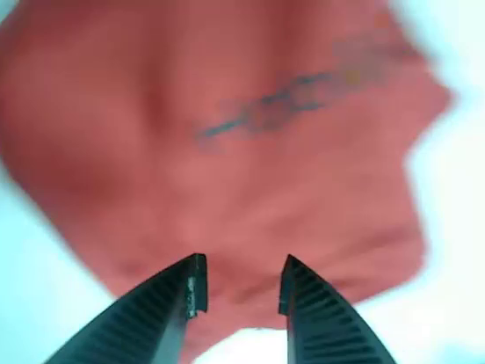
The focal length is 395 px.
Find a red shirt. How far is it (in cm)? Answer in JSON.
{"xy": [202, 150], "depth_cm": 17.6}
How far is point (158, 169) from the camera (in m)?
0.179
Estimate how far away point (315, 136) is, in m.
0.174
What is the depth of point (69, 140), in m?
0.173
